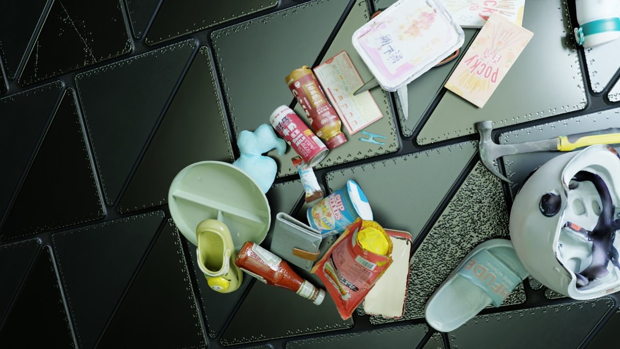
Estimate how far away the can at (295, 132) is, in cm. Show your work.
Edges: (274, 110), (321, 160)
Actual size ≈ 14.2 cm
Size in pixels = √((321 - 274)² + (160 - 110)²) = 69 px
Focal length ≈ 440 px
Depth = focal length × actual size / size in pixels = 440 × 14.2 / 69 = 90.6 cm
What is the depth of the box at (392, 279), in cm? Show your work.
Edges: (395, 229), (382, 316)
Actual size ≈ 17.8 cm
Size in pixels = √((395 - 382)² + (316 - 229)²) = 88 px
Depth = focal length × actual size / size in pixels = 440 × 17.8 / 88 = 89.0 cm
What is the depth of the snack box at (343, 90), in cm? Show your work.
Edges: (328, 59), (366, 126)
Actual size ≈ 15.7 cm
Size in pixels = √((366 - 328)² + (126 - 59)²) = 77 px
Depth = focal length × actual size / size in pixels = 440 × 15.7 / 77 = 89.7 cm
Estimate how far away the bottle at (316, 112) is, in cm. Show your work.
Edges: (295, 69), (338, 146)
Actual size ≈ 18.0 cm
Size in pixels = √((338 - 295)² + (146 - 69)²) = 88 px
Depth = focal length × actual size / size in pixels = 440 × 18.0 / 88 = 90.0 cm
